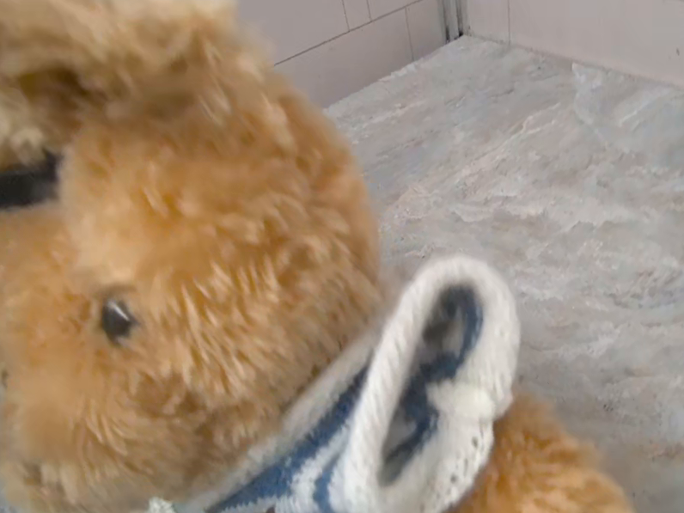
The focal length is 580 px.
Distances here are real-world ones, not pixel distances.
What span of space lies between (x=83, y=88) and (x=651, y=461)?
0.32 metres

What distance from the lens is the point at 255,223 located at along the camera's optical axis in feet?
0.41

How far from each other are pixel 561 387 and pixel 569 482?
0.842 ft

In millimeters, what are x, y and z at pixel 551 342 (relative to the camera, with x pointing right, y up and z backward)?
(148, -58, -385)

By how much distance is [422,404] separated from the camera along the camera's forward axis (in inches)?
5.14

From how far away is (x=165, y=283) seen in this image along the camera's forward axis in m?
0.13

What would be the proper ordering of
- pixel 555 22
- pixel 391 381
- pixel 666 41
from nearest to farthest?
1. pixel 391 381
2. pixel 666 41
3. pixel 555 22

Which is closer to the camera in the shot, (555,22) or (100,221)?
(100,221)

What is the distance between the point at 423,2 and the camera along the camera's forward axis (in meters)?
0.87

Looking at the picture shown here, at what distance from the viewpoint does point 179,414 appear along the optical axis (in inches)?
5.22

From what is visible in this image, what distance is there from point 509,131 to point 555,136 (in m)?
0.05

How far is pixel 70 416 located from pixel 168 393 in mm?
20

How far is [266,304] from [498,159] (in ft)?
1.63

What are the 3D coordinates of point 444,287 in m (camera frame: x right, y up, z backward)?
(0.024, -0.007, -0.129)

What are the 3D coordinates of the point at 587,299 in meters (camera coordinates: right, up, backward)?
(0.183, -0.031, -0.407)

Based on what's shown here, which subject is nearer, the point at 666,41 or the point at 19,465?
the point at 19,465

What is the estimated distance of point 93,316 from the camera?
0.14 metres

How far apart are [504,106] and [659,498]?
18.57 inches

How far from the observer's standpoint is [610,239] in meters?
0.45

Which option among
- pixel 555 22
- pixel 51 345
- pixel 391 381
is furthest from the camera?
pixel 555 22

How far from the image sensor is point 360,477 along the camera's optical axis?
0.358ft

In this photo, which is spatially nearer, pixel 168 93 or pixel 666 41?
pixel 168 93

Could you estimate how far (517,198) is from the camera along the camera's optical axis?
0.52 m
